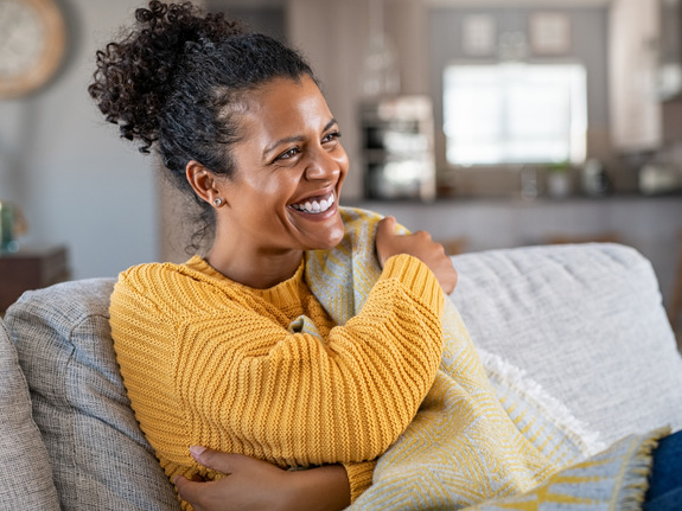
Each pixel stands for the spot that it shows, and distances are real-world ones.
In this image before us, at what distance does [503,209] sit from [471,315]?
4762 mm

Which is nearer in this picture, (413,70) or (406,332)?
(406,332)

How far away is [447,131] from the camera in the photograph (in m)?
9.59

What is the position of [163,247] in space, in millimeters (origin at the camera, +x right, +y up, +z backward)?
(-1106, 52, -5468)

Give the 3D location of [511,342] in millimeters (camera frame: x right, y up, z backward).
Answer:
(308, -156, -1588)

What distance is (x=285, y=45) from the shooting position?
1332 mm

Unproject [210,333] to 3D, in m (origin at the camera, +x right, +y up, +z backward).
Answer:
(-0.17, -0.10, -1.13)

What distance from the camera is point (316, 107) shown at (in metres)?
1.27

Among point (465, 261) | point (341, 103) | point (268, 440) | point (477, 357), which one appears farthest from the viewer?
point (341, 103)

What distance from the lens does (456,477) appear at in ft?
3.46

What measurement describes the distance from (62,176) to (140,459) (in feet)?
14.5

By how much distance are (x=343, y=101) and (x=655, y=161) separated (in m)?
3.29

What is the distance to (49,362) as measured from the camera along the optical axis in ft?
4.01

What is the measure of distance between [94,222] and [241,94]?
4317 millimetres

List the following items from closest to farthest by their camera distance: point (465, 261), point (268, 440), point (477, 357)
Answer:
point (268, 440)
point (477, 357)
point (465, 261)

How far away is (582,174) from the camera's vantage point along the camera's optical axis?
30.4 feet

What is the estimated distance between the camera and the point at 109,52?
4.51ft

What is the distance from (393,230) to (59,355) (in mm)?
534

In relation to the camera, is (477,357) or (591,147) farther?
(591,147)

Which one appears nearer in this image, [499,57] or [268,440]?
[268,440]

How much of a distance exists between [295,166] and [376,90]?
5659 millimetres

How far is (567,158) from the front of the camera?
972 cm

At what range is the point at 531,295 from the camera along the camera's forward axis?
169 cm
